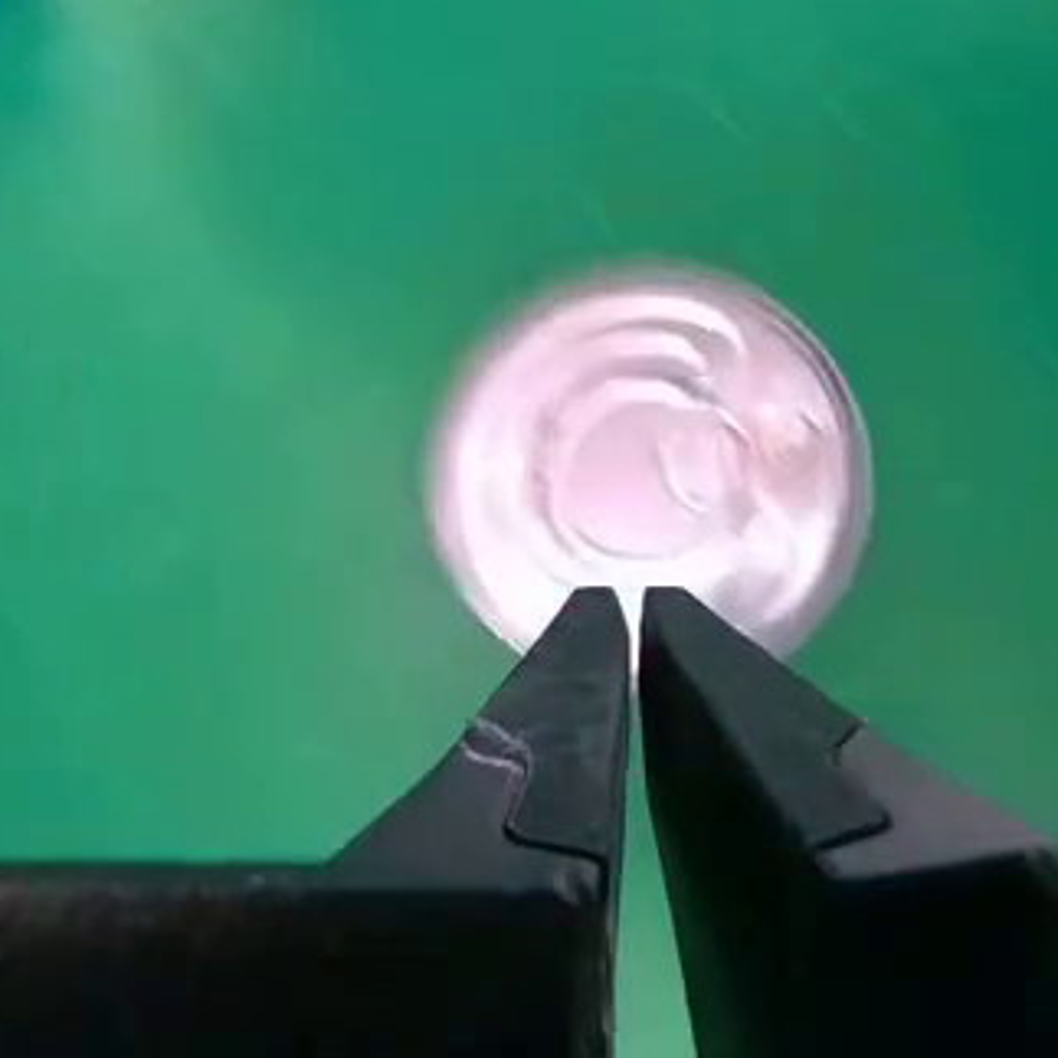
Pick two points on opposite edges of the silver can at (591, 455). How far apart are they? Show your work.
Real size ≈ 8.7 cm
Opposite edges: (431, 451), (870, 462)
Size in the image = √((870 − 431)² + (462 − 451)²) = 439 px
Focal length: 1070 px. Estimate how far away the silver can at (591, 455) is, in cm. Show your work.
Depth = focal length × real size / size in the image = 1070 × 8.7 / 439 = 21.2 cm
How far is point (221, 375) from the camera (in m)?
0.26
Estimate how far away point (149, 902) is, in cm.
3.5
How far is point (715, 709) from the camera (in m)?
0.08
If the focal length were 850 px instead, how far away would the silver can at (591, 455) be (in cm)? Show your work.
Depth = focal length × real size / size in the image = 850 × 8.7 / 439 = 16.8 cm
